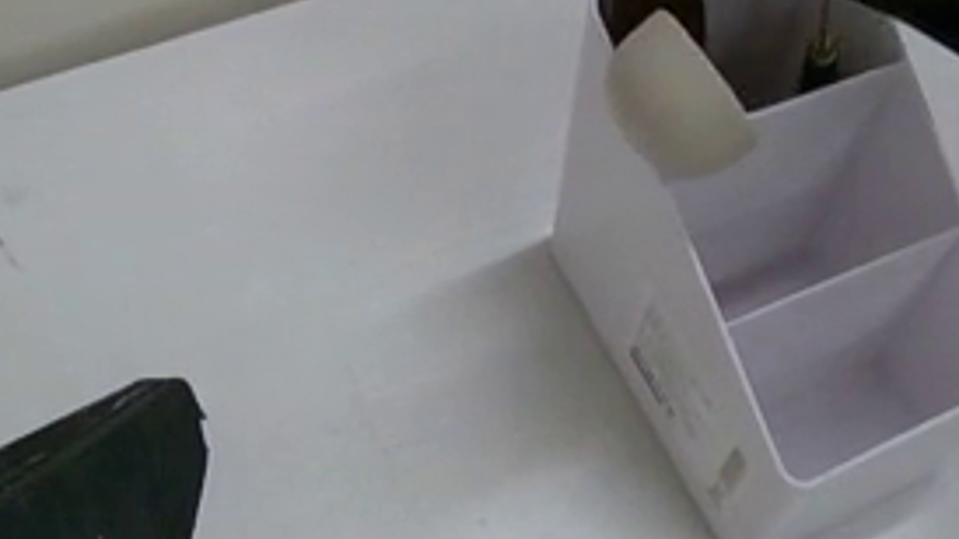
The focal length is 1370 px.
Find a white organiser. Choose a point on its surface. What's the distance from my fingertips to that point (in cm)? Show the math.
Where the fingertips would meet: pixel (596, 406), depth ≈ 14.9 cm
White organiser: pixel (799, 316), depth ≈ 42.1 cm
Ahead = object depth − fingertip depth = 42.1 − 14.9 = 27.2 cm
Right of the fingertips ≈ 5.2 cm
Down from the fingertips ≈ 0.2 cm
Distance = √(ahead² + right² + down²) = √(27.2² + 5.2² + 0.2²) = 27.7 cm
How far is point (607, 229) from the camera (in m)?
0.446
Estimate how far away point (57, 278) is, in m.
0.465
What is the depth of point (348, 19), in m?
0.547
